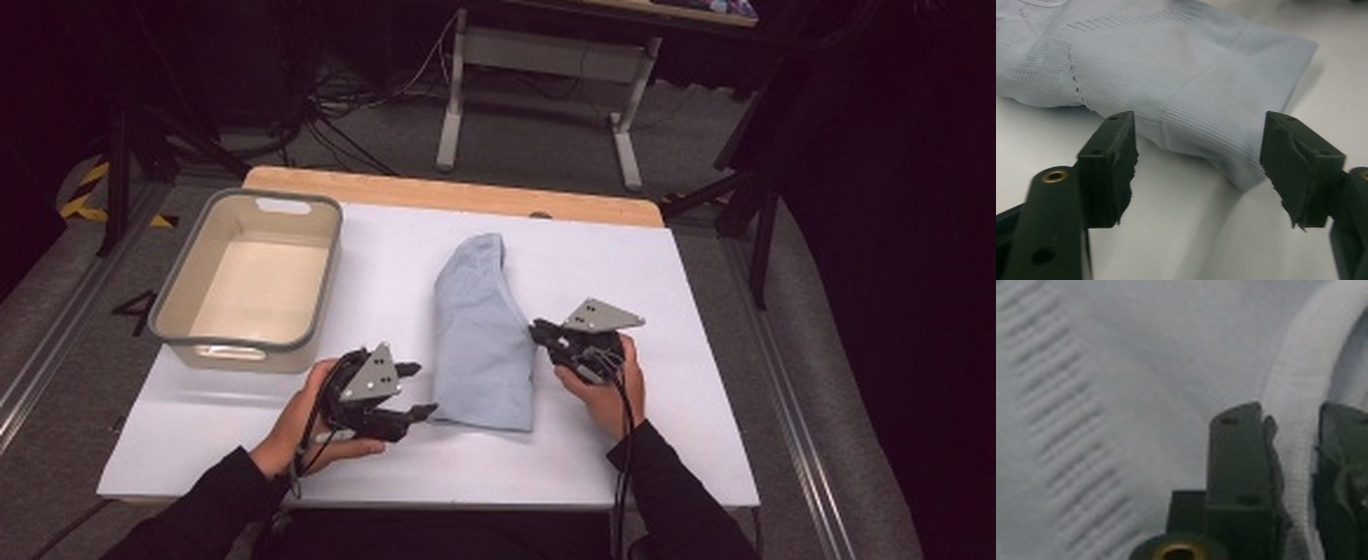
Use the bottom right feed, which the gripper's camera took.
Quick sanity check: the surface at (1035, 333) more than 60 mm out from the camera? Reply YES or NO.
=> YES
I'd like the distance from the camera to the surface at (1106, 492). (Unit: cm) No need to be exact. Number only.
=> 13
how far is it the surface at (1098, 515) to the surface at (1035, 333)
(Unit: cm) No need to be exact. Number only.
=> 4
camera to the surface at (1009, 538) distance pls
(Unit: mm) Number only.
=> 120
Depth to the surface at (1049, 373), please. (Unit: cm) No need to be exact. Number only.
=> 14
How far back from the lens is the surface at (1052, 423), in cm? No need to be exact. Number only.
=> 13
